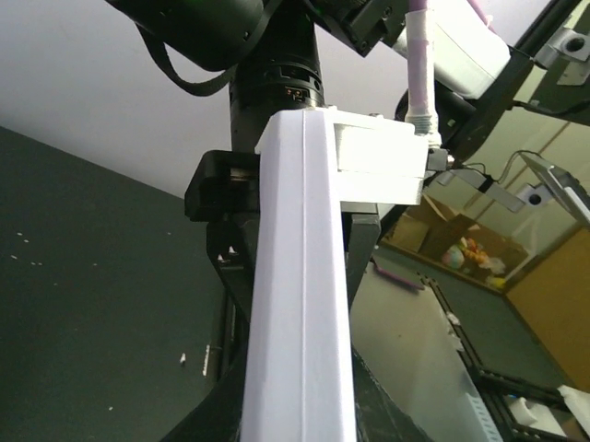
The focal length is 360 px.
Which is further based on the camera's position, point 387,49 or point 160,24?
point 387,49

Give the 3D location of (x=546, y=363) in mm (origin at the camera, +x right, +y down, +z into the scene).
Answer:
(2029, 1134, 2901)

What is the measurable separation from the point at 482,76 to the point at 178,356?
1.468 feet

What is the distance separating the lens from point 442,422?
1.919 ft

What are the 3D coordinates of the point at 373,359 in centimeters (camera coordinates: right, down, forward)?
(13.4, 23.3, 61.9)

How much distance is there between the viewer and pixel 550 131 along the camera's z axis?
2617 mm

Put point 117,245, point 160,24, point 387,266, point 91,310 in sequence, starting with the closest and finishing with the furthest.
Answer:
point 160,24
point 91,310
point 117,245
point 387,266

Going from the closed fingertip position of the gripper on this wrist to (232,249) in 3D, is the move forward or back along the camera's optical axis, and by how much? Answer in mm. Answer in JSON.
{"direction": "forward", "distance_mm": 96}

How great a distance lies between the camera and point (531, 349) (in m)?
2.954

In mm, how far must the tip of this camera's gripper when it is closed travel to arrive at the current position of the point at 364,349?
573

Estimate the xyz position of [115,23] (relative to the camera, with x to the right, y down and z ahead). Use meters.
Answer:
(-0.294, -0.327, 0.584)

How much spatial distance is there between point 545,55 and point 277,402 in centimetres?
80.4

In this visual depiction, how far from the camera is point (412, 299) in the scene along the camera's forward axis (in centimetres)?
85.8

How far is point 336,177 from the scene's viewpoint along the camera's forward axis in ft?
0.274

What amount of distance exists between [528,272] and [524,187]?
3226mm

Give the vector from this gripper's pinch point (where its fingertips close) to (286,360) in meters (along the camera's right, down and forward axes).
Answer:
(-0.002, -0.011, -0.037)

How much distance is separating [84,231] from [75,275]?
0.086m

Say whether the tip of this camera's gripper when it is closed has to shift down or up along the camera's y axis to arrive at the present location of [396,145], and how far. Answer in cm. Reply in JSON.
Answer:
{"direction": "up", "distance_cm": 5.9}

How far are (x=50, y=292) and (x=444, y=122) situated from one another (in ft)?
1.578

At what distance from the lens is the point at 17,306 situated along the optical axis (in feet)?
1.263

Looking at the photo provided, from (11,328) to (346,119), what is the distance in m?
0.420

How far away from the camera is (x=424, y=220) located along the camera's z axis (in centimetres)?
310.5

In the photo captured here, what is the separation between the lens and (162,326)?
18.05 inches

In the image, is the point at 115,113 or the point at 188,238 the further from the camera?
the point at 115,113

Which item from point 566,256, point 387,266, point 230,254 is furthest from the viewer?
point 566,256

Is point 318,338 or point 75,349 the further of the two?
point 75,349

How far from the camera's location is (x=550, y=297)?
10.300 ft
